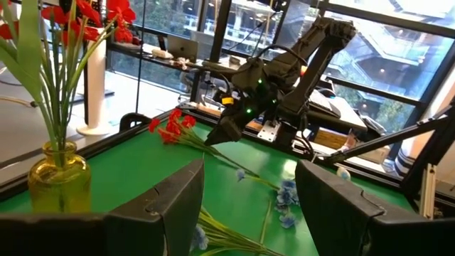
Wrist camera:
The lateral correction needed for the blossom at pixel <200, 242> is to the left.
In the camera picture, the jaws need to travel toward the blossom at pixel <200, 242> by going down.
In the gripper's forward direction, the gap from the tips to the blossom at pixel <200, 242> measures thirteen centimetres.
